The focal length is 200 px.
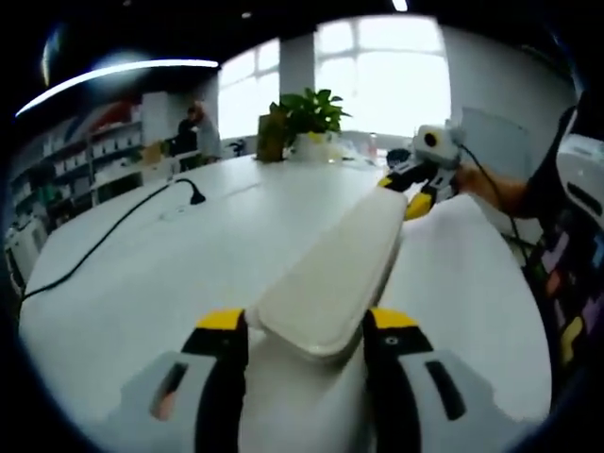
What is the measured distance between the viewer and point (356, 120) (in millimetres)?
2253

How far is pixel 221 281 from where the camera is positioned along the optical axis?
6.75 inches

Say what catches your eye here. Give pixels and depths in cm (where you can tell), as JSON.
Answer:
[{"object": "black cable", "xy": [104, 241]}, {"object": "potted plant", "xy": [311, 118], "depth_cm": 81.5}]

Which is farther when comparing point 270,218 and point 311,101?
point 311,101

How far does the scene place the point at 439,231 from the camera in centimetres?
25.8

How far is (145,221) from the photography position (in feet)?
0.988

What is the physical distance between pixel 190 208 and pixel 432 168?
0.463m

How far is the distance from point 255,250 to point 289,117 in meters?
0.815

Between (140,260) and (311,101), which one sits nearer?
(140,260)

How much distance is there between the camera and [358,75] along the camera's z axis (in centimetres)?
195.9

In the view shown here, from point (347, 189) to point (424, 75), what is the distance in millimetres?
2364

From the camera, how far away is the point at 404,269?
0.606ft

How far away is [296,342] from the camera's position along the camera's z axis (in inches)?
3.12

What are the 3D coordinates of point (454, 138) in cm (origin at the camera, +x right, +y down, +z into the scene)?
(23.0, -13.6, 22.5)

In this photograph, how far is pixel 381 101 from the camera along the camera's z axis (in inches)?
77.50

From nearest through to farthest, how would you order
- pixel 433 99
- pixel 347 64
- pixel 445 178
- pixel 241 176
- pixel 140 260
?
pixel 140 260
pixel 445 178
pixel 241 176
pixel 433 99
pixel 347 64

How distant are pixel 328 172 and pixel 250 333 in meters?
0.590

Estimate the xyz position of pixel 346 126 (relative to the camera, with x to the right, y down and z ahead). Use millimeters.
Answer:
(513, -1293, 2354)
